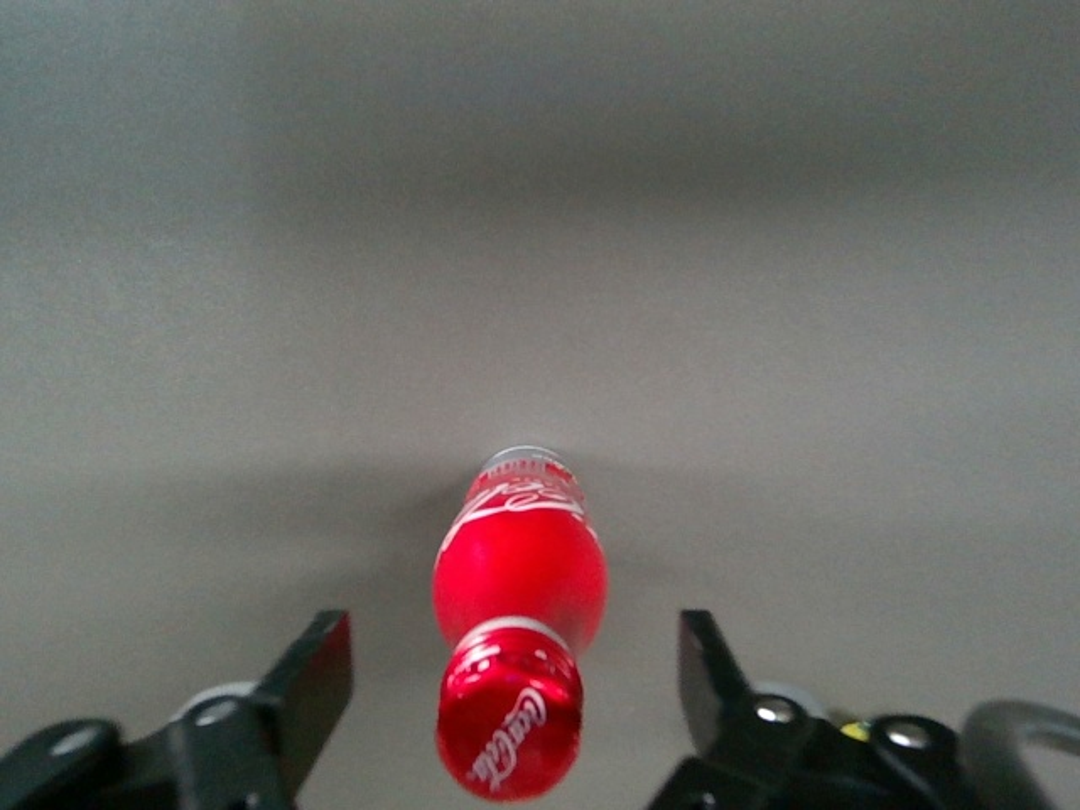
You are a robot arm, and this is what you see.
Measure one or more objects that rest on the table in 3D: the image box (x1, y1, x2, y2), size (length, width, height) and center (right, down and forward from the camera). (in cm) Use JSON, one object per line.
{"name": "red Coca-Cola bottle", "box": [434, 447, 606, 802], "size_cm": [4.4, 4.0, 16.9], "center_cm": [-0.6, 4.2, 20.1]}

